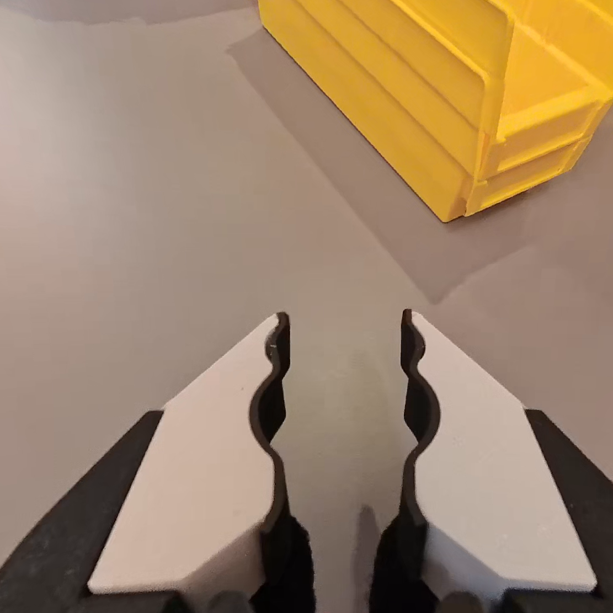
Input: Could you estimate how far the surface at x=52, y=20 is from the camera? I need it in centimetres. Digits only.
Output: 42.7
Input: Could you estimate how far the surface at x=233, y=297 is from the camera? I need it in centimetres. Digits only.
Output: 26.8
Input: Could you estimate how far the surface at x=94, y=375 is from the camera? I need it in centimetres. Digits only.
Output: 23.9
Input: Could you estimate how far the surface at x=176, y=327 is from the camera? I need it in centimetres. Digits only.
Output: 25.6
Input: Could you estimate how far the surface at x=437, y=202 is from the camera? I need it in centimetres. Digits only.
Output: 29.7
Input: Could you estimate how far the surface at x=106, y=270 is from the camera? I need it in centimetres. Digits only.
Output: 27.8
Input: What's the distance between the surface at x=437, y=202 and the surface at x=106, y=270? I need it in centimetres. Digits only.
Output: 20.9
